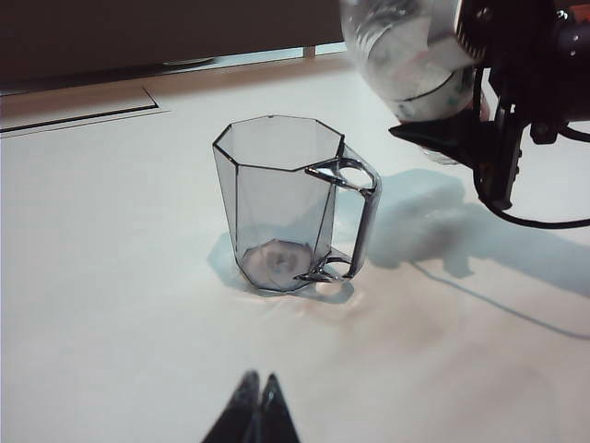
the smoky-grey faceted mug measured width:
100 mm
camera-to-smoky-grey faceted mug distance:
250 mm
